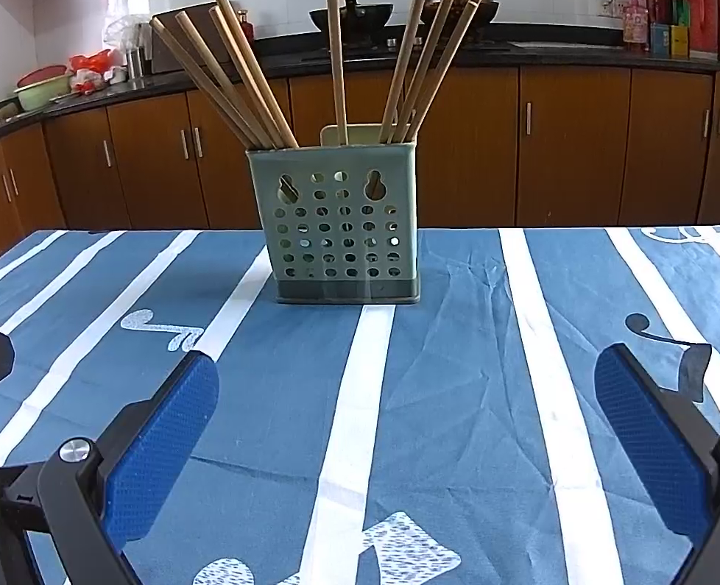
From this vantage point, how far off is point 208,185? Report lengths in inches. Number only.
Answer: 63.5
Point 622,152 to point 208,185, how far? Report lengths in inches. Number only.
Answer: 60.5
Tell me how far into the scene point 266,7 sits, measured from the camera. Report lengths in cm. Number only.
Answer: 173.4
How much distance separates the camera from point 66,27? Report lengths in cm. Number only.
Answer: 182.7
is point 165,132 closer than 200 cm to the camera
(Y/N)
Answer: Y.
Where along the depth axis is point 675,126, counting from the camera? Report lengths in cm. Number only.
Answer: 129.0
